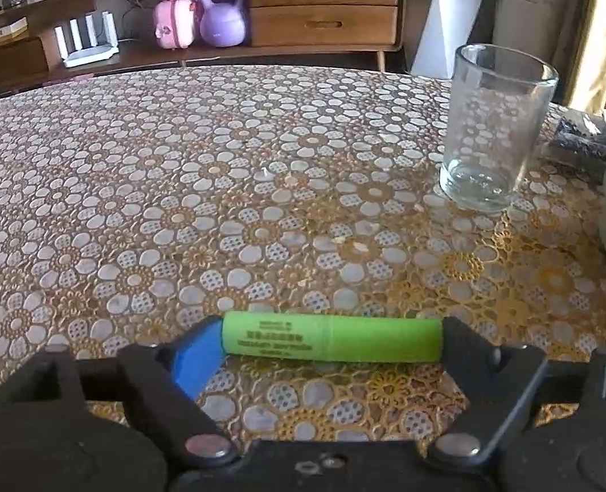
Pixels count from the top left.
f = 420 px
[request] Which of these two is further from the camera: point (164, 475), the green tube at (332, 337)?
[reply] The green tube at (332, 337)
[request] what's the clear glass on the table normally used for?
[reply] It's normally used for drinking water or other beverages.
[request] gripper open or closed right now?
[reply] Open, with the jaws apart
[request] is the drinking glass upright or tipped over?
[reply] The glass is standing upright.
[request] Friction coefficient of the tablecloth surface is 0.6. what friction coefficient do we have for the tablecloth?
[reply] 0.6
